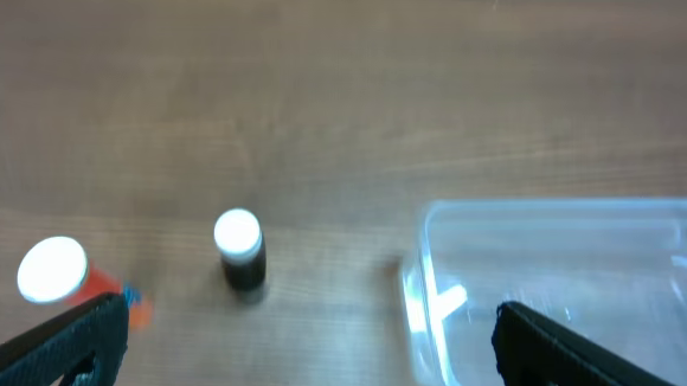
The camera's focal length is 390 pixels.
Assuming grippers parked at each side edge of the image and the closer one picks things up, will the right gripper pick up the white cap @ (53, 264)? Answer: no
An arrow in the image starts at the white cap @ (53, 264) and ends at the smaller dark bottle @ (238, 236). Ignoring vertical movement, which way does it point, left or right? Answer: right
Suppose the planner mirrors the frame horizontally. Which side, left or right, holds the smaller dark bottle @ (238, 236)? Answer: right
